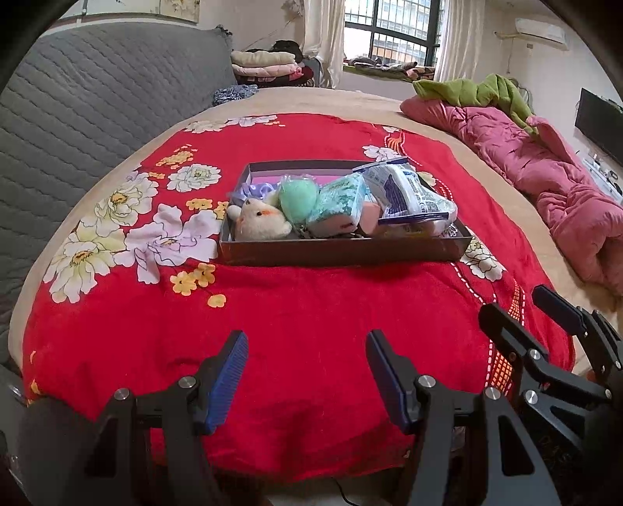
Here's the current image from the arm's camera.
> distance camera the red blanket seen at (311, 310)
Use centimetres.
22.4
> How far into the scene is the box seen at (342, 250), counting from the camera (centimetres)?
24.7
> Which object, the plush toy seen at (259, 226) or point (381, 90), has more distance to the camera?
point (381, 90)
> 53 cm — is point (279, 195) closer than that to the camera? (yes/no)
yes
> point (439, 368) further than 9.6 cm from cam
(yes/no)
yes
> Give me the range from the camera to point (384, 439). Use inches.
5.9
